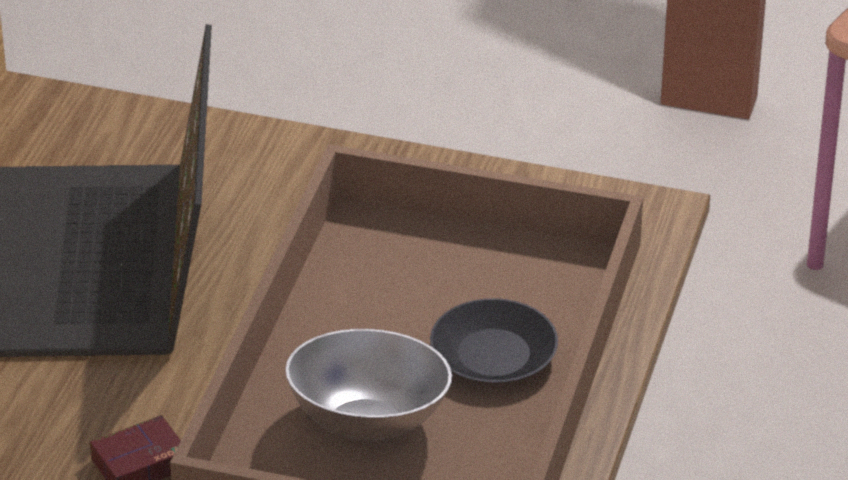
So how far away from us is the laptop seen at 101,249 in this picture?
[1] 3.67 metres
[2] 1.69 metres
[1] 3.67 metres
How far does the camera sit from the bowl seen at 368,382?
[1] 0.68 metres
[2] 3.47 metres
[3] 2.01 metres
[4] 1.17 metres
[2] 3.47 metres
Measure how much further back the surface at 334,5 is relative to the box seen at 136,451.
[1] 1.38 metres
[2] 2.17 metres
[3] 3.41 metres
[2] 2.17 metres
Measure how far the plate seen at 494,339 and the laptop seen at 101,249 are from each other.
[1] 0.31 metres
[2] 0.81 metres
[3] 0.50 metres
[3] 0.50 metres
